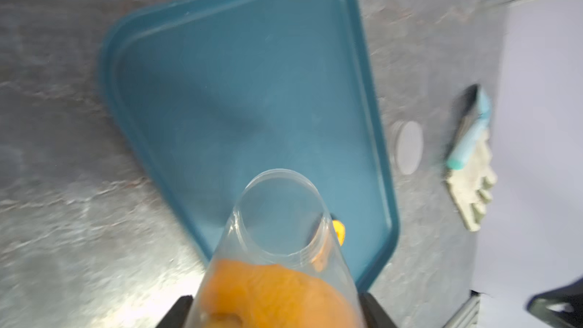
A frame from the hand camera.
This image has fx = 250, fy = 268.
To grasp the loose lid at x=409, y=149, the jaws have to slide right.
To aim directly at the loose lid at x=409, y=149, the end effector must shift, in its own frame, down.
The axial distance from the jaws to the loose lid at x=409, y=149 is 233 millimeters.
